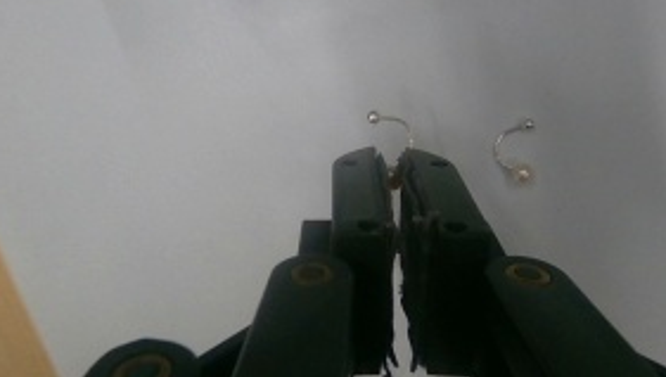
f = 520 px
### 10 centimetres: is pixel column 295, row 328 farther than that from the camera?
no

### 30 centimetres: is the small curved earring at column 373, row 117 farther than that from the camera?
no

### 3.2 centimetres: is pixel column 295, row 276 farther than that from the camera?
yes

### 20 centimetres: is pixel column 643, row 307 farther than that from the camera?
no

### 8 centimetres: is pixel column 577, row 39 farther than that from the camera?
yes

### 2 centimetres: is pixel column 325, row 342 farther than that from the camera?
yes

